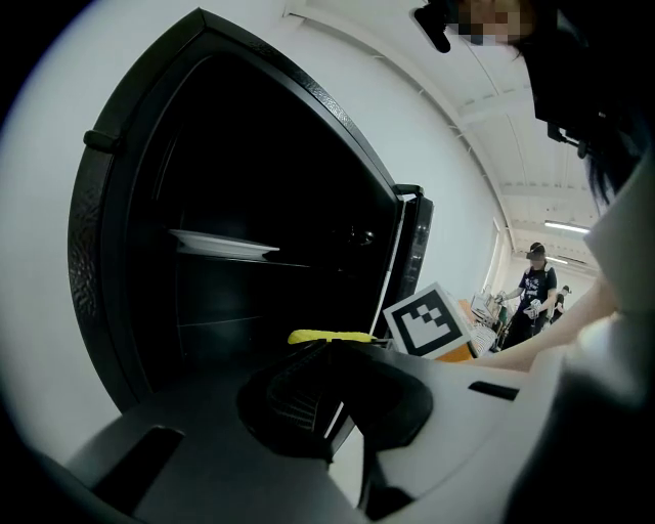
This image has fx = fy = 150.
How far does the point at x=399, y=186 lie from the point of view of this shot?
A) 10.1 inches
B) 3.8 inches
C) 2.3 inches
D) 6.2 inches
A)
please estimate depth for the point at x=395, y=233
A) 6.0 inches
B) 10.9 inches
B)
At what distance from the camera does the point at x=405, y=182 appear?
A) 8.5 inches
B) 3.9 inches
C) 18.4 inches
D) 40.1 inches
D)
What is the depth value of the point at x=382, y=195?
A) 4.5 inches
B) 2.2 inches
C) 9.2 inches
C)
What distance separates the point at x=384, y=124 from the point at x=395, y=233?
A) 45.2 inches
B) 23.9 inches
A)
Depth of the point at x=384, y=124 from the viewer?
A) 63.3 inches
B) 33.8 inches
B)
